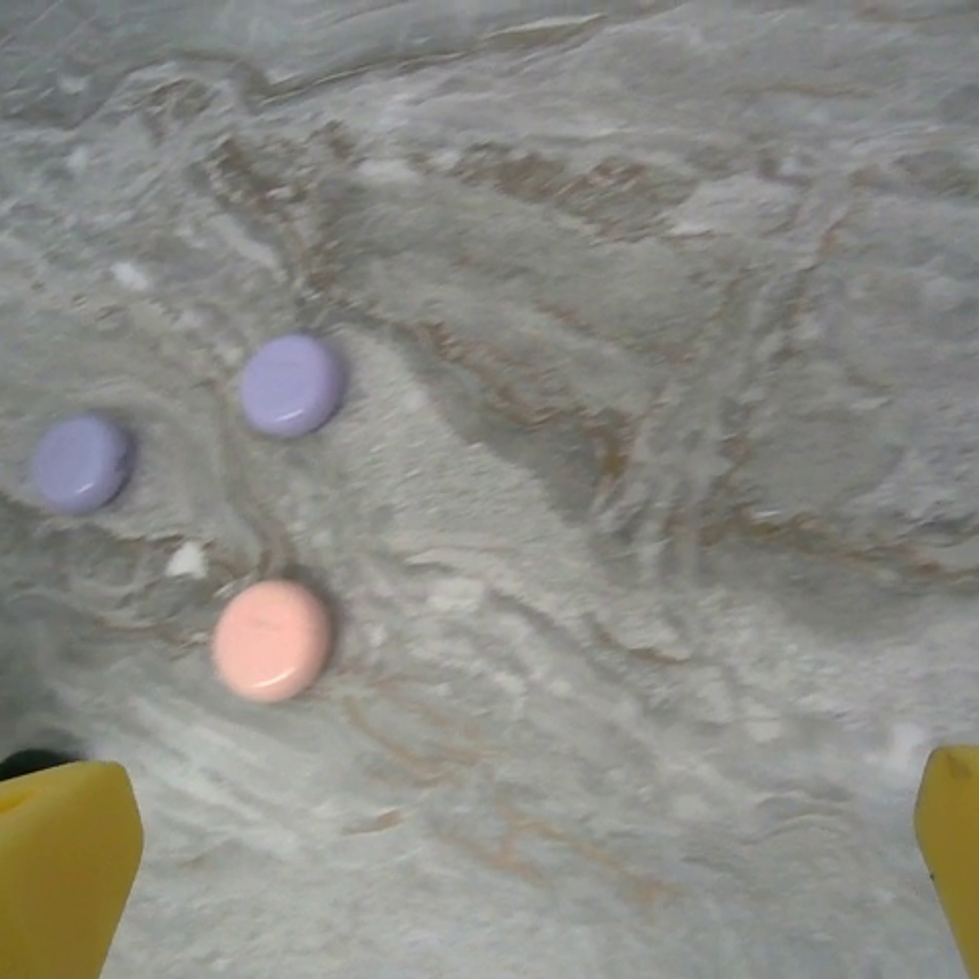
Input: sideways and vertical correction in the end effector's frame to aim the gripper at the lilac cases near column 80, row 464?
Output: 0.211 metres to the left and 0.082 metres down.
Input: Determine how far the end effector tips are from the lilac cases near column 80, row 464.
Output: Around 0.357 metres.
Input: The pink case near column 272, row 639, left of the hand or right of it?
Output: Left.
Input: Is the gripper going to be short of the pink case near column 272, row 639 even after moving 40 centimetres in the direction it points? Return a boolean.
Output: False
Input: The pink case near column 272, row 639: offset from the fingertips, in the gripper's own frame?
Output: 0.100 metres to the left, 0.120 metres down and 0.189 metres forward.
